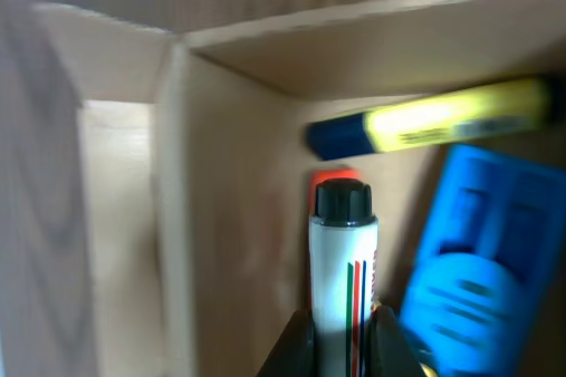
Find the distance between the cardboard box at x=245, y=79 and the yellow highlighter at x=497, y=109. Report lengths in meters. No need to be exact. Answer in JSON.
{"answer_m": 0.11}
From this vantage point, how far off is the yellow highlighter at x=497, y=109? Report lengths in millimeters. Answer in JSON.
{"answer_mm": 155}
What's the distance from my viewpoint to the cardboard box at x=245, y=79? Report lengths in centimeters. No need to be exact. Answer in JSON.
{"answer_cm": 15}
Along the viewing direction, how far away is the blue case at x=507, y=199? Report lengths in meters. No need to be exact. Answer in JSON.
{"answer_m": 0.16}
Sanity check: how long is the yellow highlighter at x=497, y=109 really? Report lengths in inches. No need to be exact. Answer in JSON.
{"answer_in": 4}
